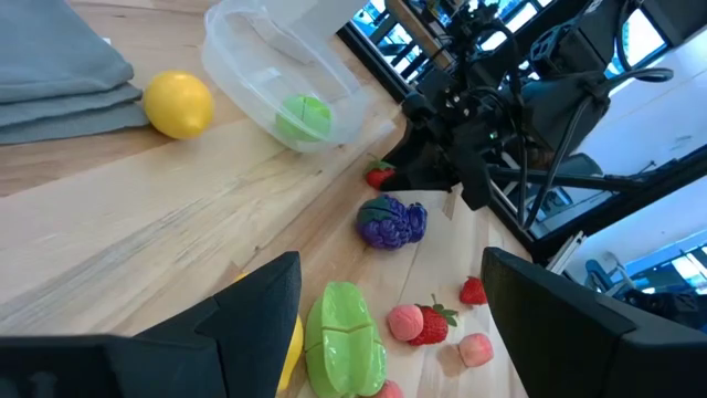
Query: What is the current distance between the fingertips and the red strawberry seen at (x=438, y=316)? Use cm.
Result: 22.5 cm.
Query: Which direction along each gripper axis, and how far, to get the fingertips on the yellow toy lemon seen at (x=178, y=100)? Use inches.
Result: 5.0 in left / 1.6 in up / 5.6 in forward.
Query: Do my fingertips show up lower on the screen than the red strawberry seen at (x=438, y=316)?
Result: No.
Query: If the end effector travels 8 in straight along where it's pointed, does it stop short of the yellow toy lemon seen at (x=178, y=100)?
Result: No.
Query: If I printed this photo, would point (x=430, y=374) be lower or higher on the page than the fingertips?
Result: Lower.
